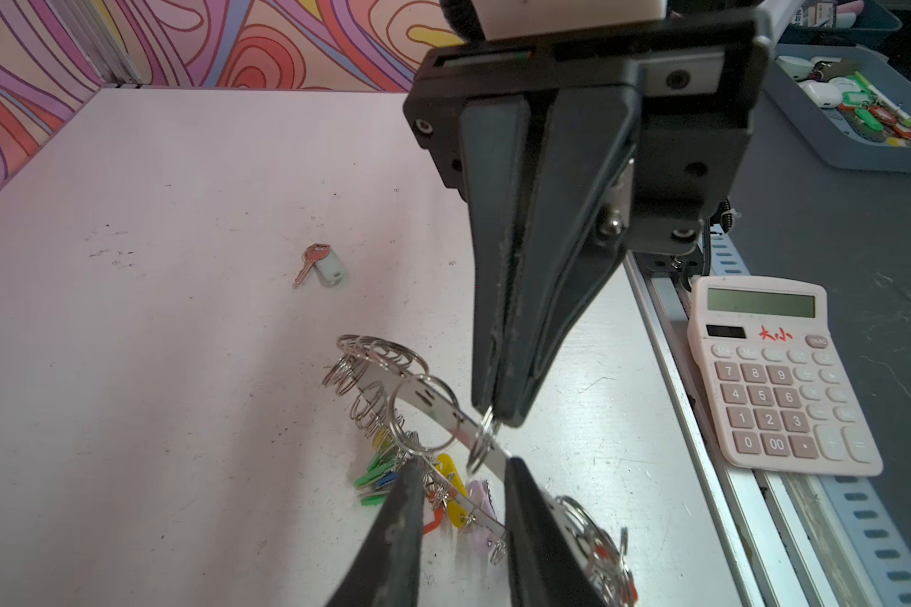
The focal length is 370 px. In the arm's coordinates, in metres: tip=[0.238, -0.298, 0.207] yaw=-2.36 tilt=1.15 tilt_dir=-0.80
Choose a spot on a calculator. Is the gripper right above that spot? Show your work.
Calculator: at (785, 408)
Where the gripper would land: (453, 548)
Gap right in the image ≈ 0.263 m
Gap up in the image ≈ 0.084 m
Image right, in the arm's axes = (cos(yaw), sin(yaw)) = (cos(-2.36), sin(-2.36)) = (-0.710, -0.704)
Image up, in the arm's axes = (-sin(yaw), cos(yaw)) = (0.704, -0.710)
Move = gap right × image right + gap up × image up = 0.263 × (-0.710, -0.704) + 0.084 × (0.704, -0.710) = (-0.128, -0.245) m
Goal = tip + move = (0.238, -0.298) + (-0.128, -0.245) = (0.110, -0.543) m
Length of the move = √((-0.128)² + (-0.245)²) = 0.276 m
Lined up (within 0.02 m)? 0.276 ≥ 0.02, so no
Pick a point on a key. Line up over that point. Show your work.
Key: at (316, 253)
Where the gripper would land: (453, 548)
Gap right in the image ≈ -0.148 m
Gap up in the image ≈ 0.237 m
Image right, in the arm's axes = (cos(yaw), sin(yaw)) = (cos(-2.36), sin(-2.36)) = (-0.710, -0.704)
Image up, in the arm's axes = (-sin(yaw), cos(yaw)) = (0.704, -0.710)
Move = gap right × image right + gap up × image up = -0.148 × (-0.710, -0.704) + 0.237 × (0.704, -0.710) = (0.272, -0.064) m
Goal = tip + move = (0.238, -0.298) + (0.272, -0.064) = (0.510, -0.362) m
Length of the move = √(0.272² + (-0.064)²) = 0.279 m
Lined up before the move (within 0.02 m)? 0.279 ≥ 0.02, so no
